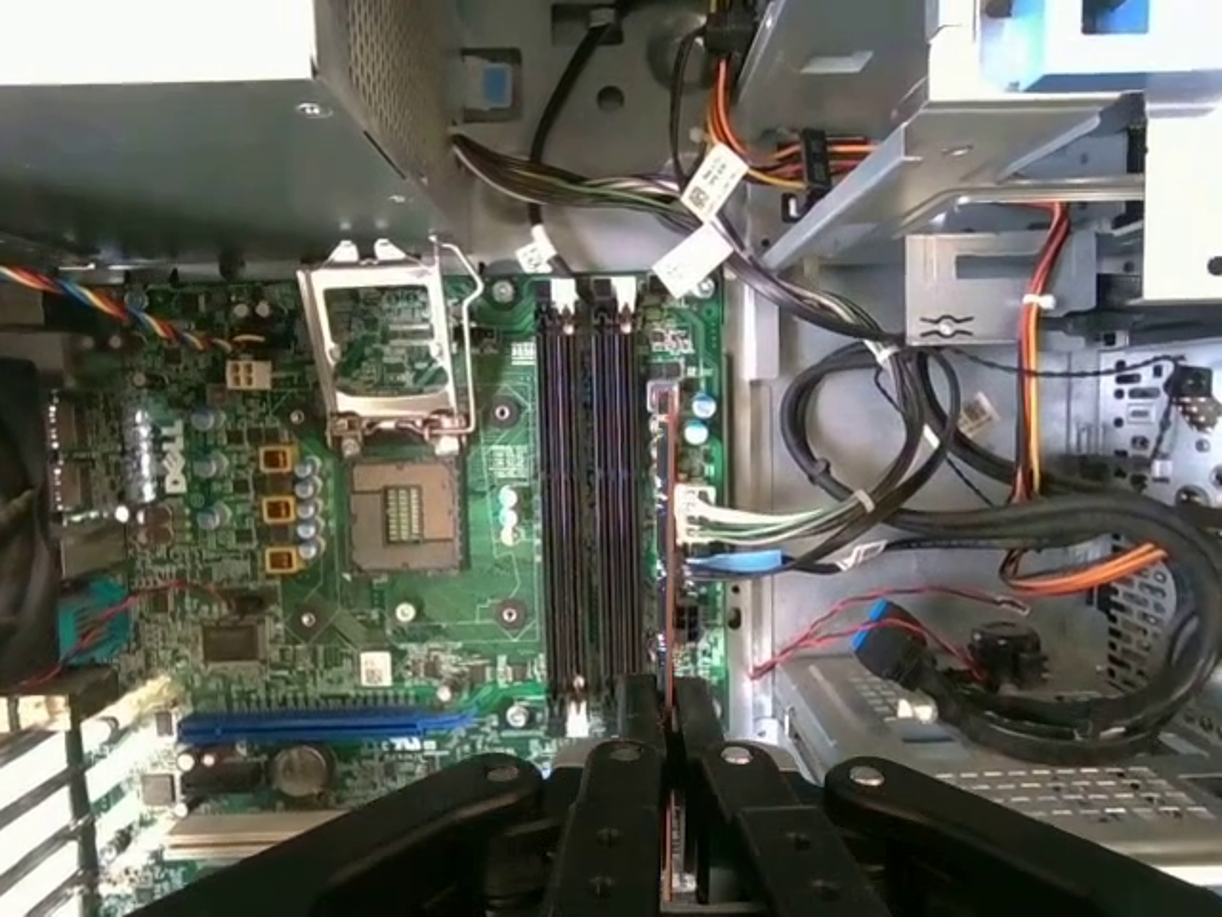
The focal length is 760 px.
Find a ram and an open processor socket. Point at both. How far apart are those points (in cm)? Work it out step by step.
Ram: at (667, 535), depth ~ 26.7 cm
Open processor socket: at (400, 509), depth ~ 27.8 cm
Difference in the image plane ~ 9.8 cm
Depth difference = 27.8 - 26.7 = 1.1 cm
Straight-line distance = sqrt(difference in the image plane**2 + depth difference**2) = sqrt(9.8**2 + 1.1**2) = 9.9 cm
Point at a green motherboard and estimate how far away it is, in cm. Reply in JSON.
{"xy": [438, 574], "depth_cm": 28.1}
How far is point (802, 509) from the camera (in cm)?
29.4
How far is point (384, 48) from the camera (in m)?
0.173
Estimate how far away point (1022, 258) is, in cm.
23.2
